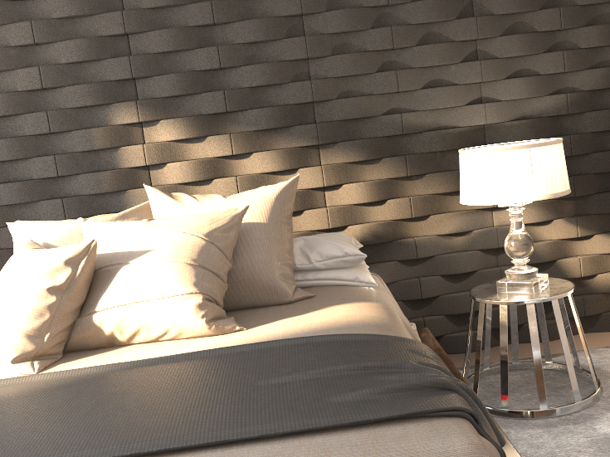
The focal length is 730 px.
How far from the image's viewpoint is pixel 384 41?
3365 millimetres

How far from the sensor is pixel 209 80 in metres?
3.40

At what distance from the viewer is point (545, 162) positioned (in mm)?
2859

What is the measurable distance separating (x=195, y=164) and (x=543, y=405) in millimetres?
1852

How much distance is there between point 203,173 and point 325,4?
96 cm

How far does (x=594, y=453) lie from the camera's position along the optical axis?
254 centimetres

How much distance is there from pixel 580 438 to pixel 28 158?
2.65 meters

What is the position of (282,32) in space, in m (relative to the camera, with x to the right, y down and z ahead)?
(-0.10, -0.90, 3.37)

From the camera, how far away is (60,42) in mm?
3354

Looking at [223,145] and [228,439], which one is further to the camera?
[223,145]

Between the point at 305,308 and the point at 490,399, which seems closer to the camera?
the point at 305,308

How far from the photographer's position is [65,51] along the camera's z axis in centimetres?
335

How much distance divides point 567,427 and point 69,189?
241 cm

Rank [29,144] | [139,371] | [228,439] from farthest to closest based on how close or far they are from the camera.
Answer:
[29,144]
[139,371]
[228,439]

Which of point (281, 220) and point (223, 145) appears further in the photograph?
point (223, 145)

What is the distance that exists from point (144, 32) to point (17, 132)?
0.74m

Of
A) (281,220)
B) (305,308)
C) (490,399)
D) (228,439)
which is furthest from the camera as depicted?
(490,399)

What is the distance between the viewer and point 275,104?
3.42 metres

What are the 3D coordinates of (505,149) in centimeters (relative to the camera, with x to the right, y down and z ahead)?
(80, -31, 285)

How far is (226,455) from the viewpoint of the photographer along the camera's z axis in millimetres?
1548

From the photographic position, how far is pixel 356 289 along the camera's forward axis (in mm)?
2947

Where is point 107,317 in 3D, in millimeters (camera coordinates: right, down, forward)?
(-645, 291, 2428)

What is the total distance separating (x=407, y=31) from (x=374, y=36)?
0.50ft
